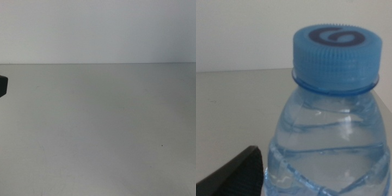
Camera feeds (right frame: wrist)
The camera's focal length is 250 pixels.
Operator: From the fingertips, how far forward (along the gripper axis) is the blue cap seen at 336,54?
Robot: 30 cm in the pointing direction.
